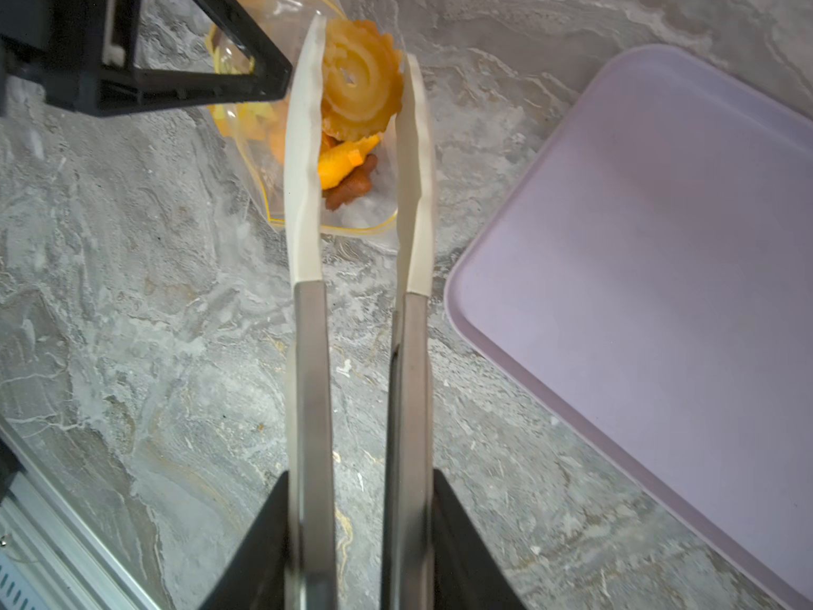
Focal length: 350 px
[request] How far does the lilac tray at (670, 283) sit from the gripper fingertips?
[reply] 0.251 m
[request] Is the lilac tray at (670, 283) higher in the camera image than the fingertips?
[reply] yes
